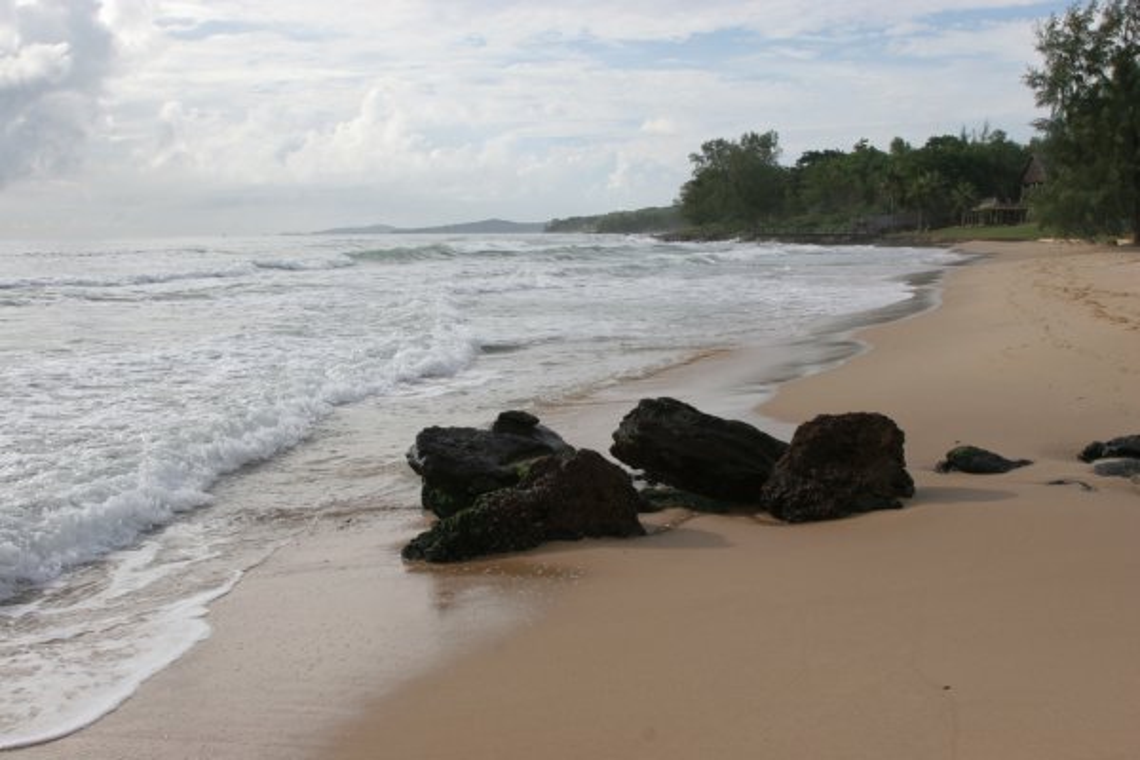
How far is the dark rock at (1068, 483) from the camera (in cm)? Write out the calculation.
Edge pixels: (1046, 481), (1096, 489)
True size ≈ 29.4 cm
Size in the image = sqrt((1096 - 1046)^2 + (489 - 481)^2) = 51 px
Focal length ≈ 1030 px
Depth = focal length * true size / size in the image = 1030 * 29.4 / 51 = 593.8 cm
